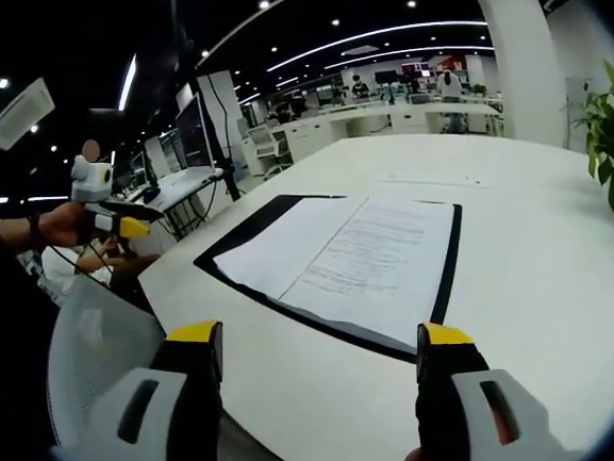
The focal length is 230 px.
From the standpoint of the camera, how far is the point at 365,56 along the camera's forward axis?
4620 millimetres

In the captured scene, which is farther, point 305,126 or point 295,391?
point 305,126

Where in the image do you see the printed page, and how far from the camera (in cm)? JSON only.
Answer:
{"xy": [377, 250], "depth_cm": 31.9}

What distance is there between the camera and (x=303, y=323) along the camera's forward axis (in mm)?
260

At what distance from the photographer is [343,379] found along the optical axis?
0.601ft

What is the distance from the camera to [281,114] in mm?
4688

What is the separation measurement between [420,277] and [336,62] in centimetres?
649.6

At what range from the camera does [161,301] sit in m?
0.37

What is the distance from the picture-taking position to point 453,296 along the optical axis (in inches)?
8.57

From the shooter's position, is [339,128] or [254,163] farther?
[254,163]

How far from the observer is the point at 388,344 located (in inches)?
7.79

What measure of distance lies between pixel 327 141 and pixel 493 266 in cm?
263.4

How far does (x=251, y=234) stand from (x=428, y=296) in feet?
1.26

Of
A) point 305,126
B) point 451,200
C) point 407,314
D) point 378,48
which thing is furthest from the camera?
point 378,48

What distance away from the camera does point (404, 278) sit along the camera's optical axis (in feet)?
0.85

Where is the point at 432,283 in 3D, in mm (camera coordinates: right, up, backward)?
(151, -65, -237)

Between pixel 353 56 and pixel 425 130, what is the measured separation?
15.033ft

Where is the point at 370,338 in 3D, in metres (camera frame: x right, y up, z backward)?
(0.067, -0.114, -0.211)
